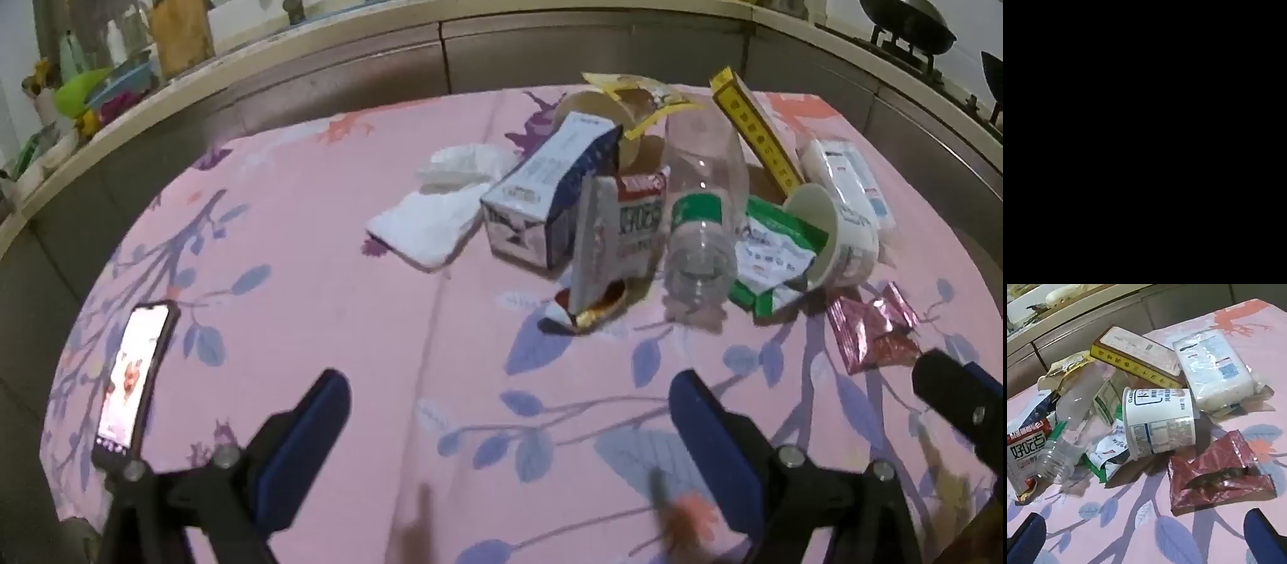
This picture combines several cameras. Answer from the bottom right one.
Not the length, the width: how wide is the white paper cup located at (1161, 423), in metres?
About 0.058 m.
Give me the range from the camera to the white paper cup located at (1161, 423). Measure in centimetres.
About 19.3 cm.
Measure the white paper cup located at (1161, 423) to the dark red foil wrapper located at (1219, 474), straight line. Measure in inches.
About 2.4 in.
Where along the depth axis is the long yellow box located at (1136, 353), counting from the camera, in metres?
About 0.271 m.
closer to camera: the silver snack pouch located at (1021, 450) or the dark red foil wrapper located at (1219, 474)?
The dark red foil wrapper.
